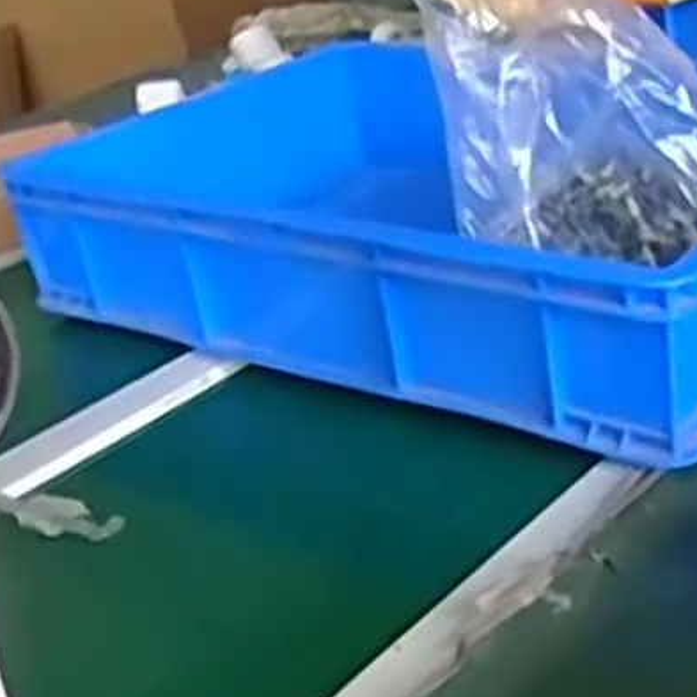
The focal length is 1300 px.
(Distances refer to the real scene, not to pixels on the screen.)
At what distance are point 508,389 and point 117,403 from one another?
1.042 ft

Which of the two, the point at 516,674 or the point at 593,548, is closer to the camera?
the point at 516,674

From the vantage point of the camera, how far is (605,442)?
71.7 centimetres

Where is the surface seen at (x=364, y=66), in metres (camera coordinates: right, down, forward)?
(0.016, -0.271, 1.252)

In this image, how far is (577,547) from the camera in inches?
25.08

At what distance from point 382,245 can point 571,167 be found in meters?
0.229

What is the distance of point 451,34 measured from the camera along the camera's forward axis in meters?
0.853

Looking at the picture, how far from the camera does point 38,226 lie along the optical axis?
39.73 inches

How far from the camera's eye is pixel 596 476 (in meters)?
0.711

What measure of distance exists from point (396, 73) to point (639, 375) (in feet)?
2.104

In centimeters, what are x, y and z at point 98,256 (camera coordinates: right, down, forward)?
(-18.1, -6.7, 96.7)

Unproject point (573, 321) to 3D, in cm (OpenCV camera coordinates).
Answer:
(12.1, -1.4, 69.1)

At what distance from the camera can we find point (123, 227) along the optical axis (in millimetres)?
931

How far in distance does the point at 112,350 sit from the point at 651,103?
1.634 feet

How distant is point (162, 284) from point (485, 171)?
0.798 feet

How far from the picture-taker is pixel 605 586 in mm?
614

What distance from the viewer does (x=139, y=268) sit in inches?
36.95

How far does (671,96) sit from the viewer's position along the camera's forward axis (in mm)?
765

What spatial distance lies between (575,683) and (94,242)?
1.767ft

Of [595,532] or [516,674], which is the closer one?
[516,674]
